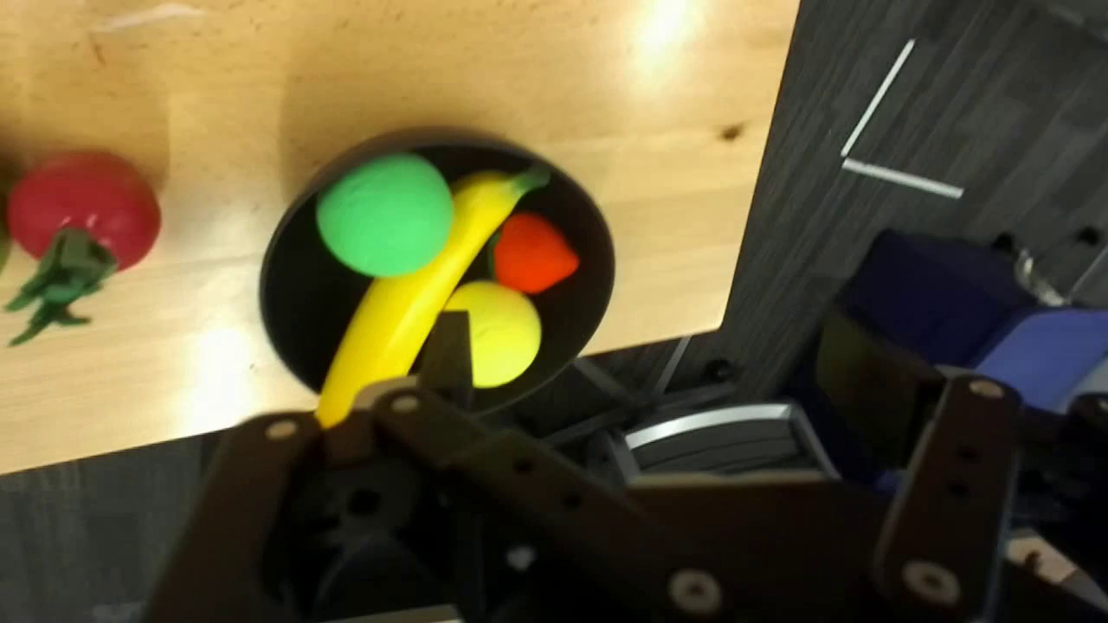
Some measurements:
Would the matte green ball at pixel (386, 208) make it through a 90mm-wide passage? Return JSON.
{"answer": true}
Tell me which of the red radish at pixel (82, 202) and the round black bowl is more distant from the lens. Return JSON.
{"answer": "round black bowl"}
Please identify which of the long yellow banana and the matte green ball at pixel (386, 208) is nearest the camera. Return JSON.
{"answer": "matte green ball"}
